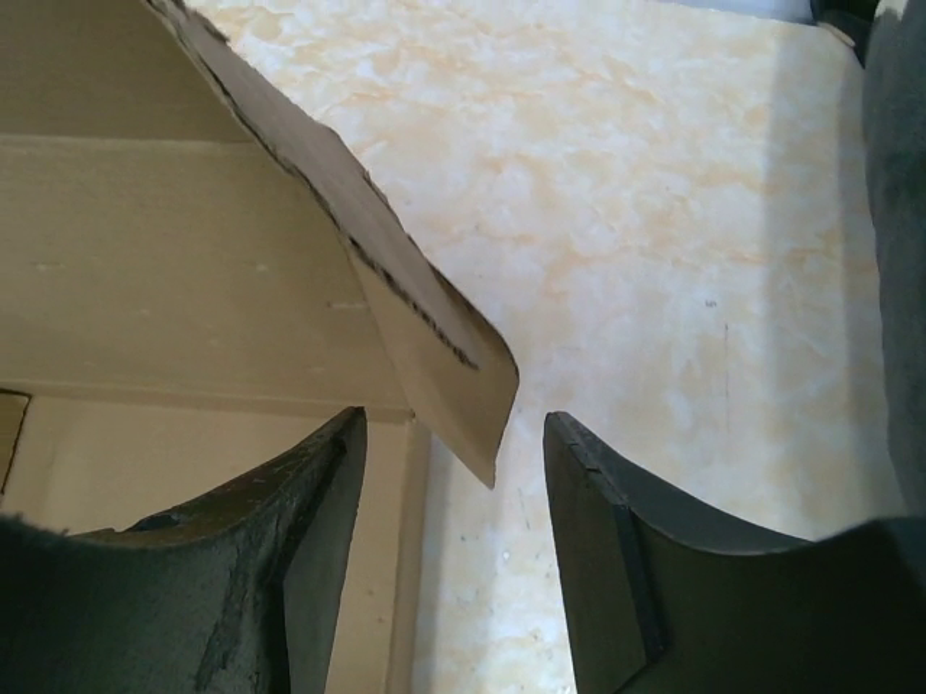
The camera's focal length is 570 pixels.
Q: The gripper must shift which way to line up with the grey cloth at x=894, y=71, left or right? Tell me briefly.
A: Confirmed: right.
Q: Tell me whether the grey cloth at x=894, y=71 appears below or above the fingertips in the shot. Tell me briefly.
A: In the shot, the grey cloth at x=894, y=71 is above the fingertips.
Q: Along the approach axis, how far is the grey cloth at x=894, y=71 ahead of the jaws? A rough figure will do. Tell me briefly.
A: 225 mm from the fingertips.
